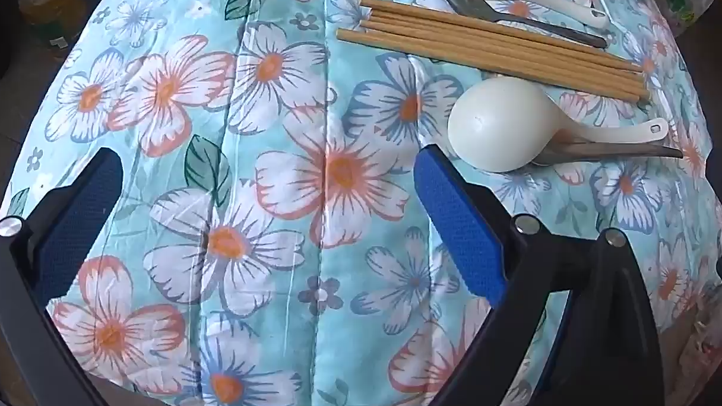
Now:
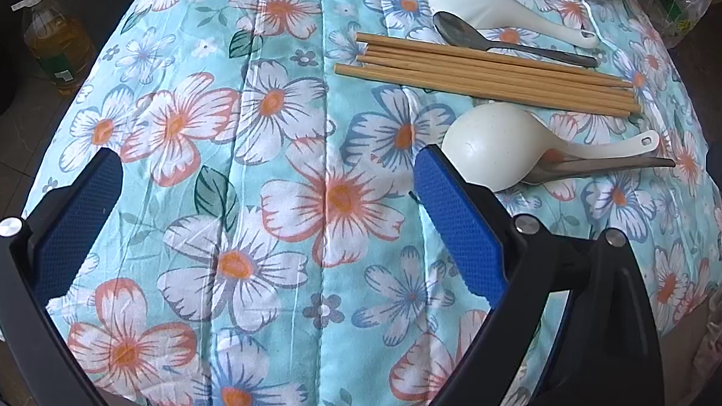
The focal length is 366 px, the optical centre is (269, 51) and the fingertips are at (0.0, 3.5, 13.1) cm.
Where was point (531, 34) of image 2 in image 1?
[541, 8]
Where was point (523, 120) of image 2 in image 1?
[533, 97]
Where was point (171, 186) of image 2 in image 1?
[159, 156]
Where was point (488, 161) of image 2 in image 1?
[498, 138]
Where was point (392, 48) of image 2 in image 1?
[397, 14]
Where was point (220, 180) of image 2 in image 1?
[212, 151]
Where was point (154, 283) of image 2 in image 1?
[140, 261]
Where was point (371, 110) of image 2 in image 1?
[375, 78]
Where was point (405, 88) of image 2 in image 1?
[411, 56]
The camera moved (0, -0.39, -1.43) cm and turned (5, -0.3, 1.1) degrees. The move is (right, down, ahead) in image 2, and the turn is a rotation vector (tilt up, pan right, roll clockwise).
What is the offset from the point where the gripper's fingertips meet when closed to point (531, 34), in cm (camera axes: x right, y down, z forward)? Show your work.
In image 1: (541, 8)
Lens distortion: too large to triangulate
Depth ≈ 24.5 cm
Right of the camera ≈ 21.7 cm
Down from the camera ≈ -1.4 cm
From the fingertips = (right, down, depth) - fingertips = (21.7, -1.4, 24.5) - (0.0, 3.5, 13.1) = (21.7, -4.9, 11.4) cm
Between the fingers? no
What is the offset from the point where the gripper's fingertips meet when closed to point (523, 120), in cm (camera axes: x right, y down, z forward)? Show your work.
In image 1: (533, 97)
Lens distortion: too large to triangulate
Depth ≈ 16.7 cm
Right of the camera ≈ 14.3 cm
Down from the camera ≈ 3.9 cm
From the fingertips = (right, down, depth) - fingertips = (14.3, 3.9, 16.7) - (0.0, 3.5, 13.1) = (14.3, 0.4, 3.6) cm
Between the fingers? no
